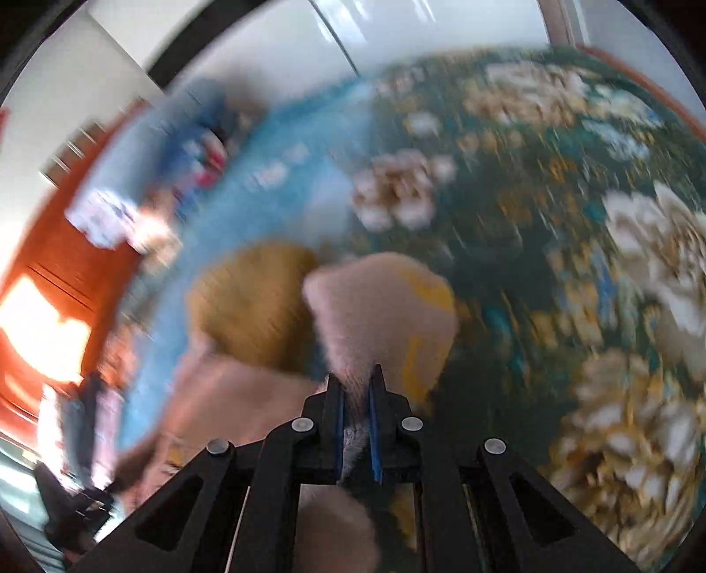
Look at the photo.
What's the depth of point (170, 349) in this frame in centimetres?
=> Around 49.3 cm
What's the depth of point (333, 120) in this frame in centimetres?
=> Around 63.5 cm
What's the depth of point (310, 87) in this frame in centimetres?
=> Around 100.5 cm
